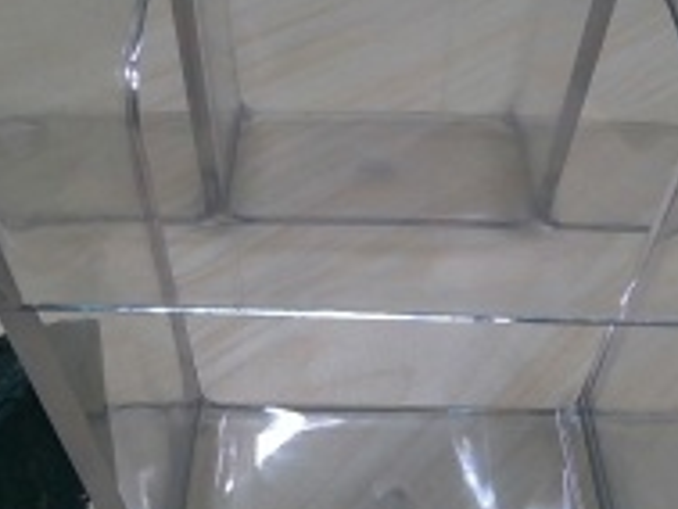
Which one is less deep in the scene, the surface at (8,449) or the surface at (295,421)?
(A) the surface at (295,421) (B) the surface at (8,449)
(B) the surface at (8,449)
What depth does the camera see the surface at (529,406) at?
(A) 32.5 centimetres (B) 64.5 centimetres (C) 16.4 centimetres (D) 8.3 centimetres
(C) 16.4 centimetres
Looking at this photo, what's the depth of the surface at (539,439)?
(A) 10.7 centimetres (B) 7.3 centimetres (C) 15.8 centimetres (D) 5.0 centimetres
(C) 15.8 centimetres
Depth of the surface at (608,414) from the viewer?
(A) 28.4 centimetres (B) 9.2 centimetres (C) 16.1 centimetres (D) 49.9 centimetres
(C) 16.1 centimetres
